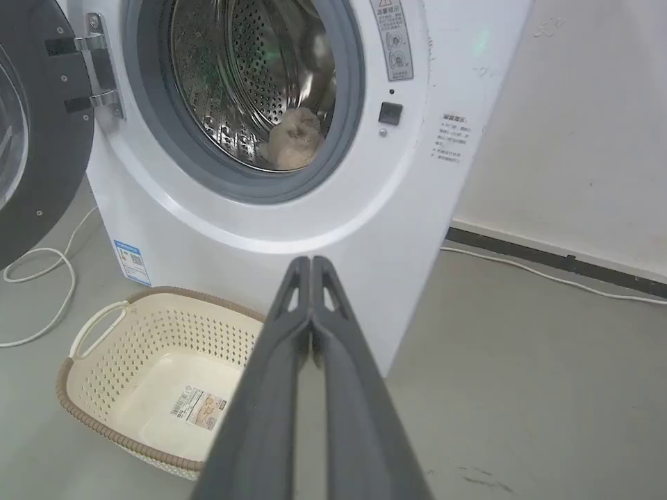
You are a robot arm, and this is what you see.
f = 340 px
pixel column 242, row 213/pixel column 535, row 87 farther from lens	pixel column 535, row 87
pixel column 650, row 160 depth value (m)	0.788
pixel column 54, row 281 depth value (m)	0.746
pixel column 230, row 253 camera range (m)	0.569
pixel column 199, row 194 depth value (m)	0.542
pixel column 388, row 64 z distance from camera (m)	0.353
